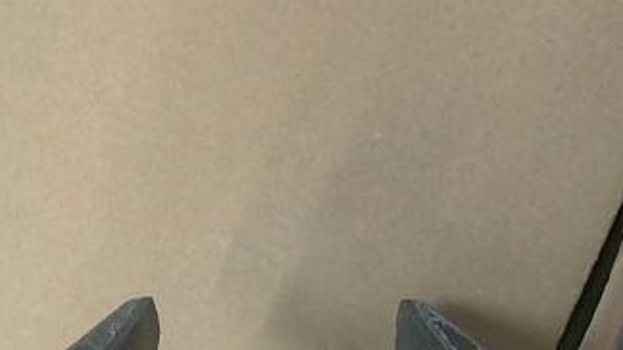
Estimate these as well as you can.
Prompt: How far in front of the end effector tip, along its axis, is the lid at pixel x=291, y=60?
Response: approximately 2.2 inches

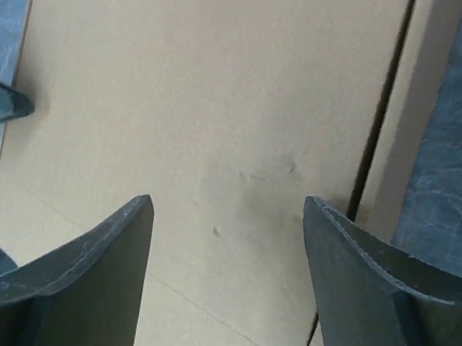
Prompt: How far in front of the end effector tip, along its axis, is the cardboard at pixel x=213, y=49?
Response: approximately 2.8 inches

